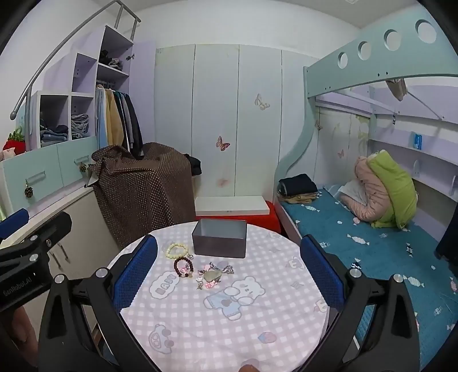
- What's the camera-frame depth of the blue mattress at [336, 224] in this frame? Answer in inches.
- 41.5in from the camera.
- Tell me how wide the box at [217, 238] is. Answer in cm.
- My estimate is 13.8cm.
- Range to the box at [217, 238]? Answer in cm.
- It's about 43.4cm away.
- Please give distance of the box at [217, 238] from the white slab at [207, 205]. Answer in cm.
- Approximately 104.8cm.
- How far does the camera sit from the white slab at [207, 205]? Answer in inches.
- That's 57.9in.
